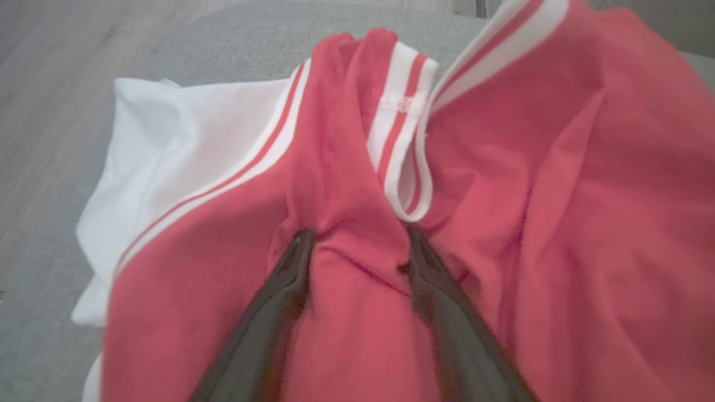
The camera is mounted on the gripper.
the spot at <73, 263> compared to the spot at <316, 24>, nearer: The spot at <73, 263>
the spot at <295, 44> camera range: 5.9 inches
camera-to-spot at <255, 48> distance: 5.8 inches
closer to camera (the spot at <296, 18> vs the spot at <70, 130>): The spot at <296, 18>
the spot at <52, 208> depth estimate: 5.0 inches
